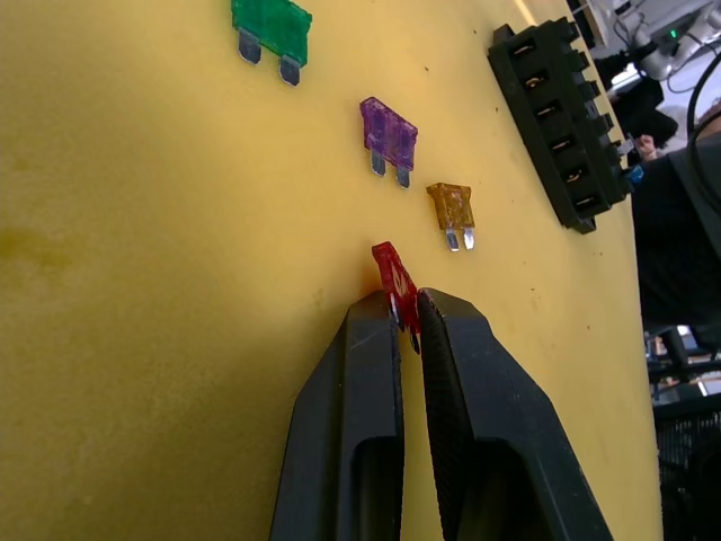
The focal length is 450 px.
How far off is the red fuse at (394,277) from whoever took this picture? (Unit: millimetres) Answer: 98 mm
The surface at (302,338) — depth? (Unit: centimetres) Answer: 7.9 cm
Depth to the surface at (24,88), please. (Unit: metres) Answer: 0.060 m
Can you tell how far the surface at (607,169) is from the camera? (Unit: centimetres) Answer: 21.0 cm
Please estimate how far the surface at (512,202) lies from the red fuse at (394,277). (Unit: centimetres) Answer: 10.5 cm
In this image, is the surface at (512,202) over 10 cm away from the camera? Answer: yes
